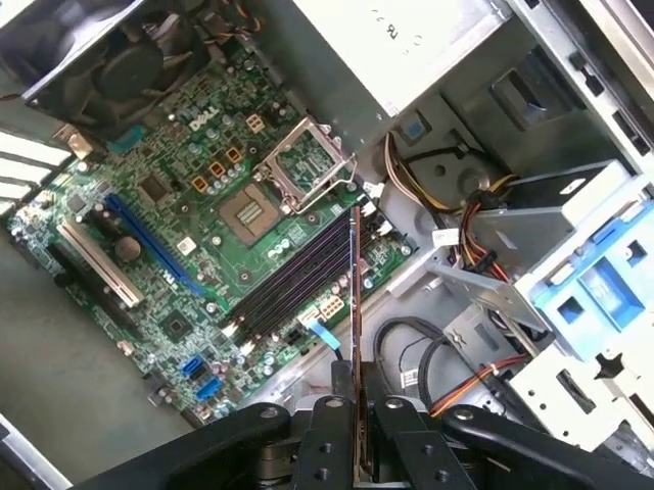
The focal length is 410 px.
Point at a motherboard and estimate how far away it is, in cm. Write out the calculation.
Location: (198, 242)
Edges: (104, 330), (331, 138)
Span in the image = √((331 - 104)² + (330 - 138)²) = 297 px
Real span ≈ 24.8 cm
Distance = focal length · real span / span in the image = 410 · 24.8 / 297 = 34.2 cm
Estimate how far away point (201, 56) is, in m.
0.27
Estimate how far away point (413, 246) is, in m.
0.36
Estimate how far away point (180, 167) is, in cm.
33.6
